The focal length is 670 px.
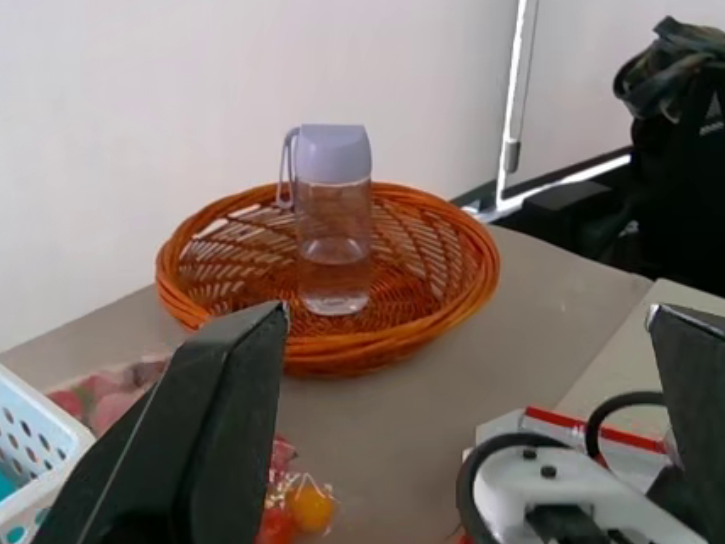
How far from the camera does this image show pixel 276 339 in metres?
0.10

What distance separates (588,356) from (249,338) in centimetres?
46.1

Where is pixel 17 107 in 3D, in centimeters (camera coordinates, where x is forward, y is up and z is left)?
(54.3, 12.8, 26.8)

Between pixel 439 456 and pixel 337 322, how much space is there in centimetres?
14.8

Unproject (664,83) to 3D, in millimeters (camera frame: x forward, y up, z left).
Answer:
(1054, 307, -492)

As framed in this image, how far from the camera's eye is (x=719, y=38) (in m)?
1.04

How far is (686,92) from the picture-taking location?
1036mm

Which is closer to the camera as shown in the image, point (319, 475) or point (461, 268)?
point (319, 475)

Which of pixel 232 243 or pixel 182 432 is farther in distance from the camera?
pixel 232 243

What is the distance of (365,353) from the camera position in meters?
0.42

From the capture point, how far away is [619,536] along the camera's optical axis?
0.22m

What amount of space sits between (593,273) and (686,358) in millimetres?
560

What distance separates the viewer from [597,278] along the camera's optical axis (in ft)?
2.00

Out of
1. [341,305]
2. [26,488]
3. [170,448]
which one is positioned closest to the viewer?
[170,448]

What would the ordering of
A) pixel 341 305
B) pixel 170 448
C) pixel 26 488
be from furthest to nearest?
pixel 341 305 > pixel 26 488 > pixel 170 448

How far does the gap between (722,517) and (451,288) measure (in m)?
0.44

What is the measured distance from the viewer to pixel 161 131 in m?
0.64

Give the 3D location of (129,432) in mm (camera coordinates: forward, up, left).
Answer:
(69, -16, 23)

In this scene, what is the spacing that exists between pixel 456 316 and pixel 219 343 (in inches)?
14.61

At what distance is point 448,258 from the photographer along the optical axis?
530mm

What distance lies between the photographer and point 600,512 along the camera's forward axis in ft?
0.74

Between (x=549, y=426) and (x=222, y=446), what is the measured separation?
319mm

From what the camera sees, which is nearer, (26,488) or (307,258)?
(26,488)
